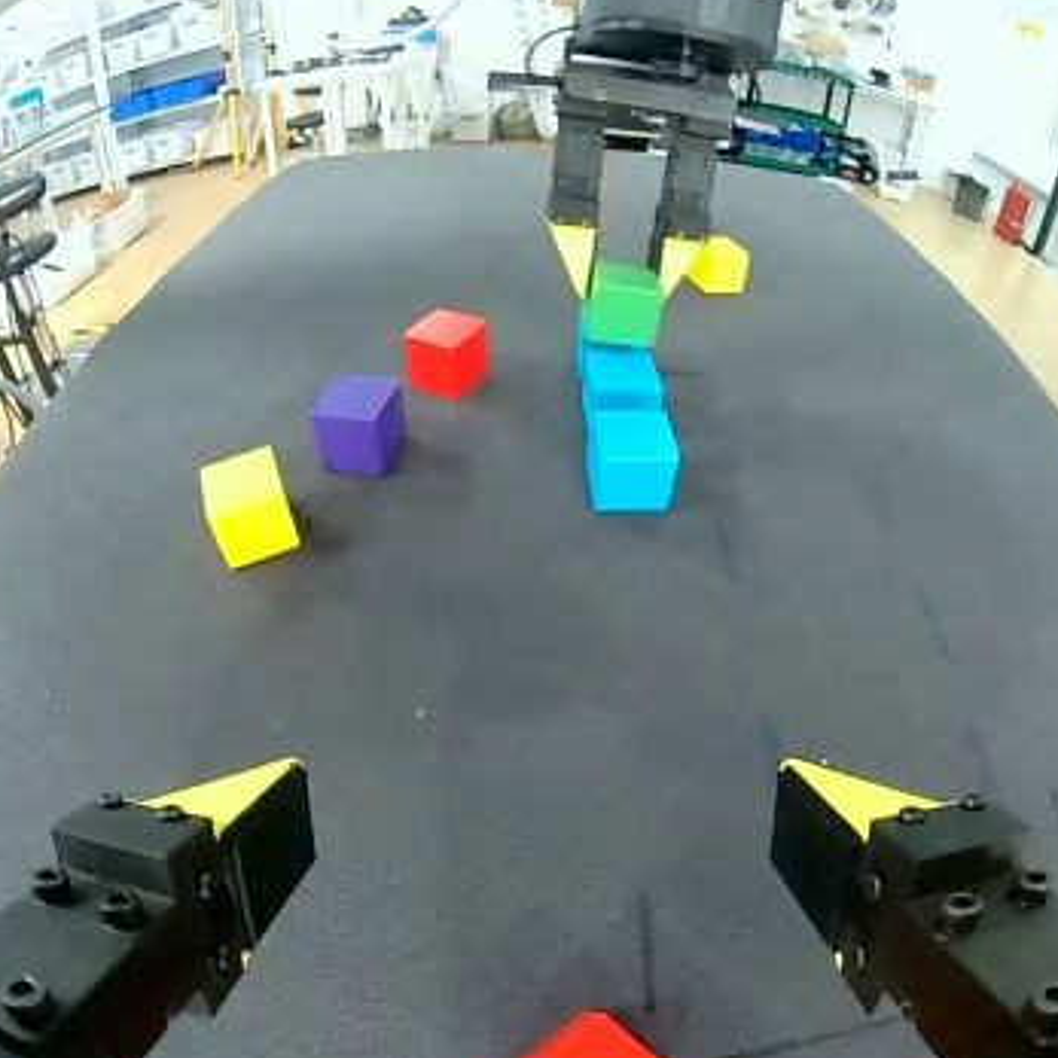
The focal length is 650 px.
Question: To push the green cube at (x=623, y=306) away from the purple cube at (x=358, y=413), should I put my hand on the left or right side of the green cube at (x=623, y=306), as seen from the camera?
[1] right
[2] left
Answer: 2

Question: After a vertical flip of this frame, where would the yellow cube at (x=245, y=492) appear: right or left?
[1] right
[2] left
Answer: 2

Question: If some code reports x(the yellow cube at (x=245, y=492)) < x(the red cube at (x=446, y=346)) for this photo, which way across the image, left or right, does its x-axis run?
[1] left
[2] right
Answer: 2

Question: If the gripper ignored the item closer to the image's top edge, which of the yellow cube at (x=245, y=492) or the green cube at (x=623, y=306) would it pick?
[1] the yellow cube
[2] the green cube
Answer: 1

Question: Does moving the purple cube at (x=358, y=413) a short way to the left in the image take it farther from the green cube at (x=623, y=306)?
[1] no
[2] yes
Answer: 2

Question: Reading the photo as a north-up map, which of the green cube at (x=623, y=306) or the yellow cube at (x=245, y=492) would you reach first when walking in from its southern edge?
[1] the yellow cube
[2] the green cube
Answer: 1

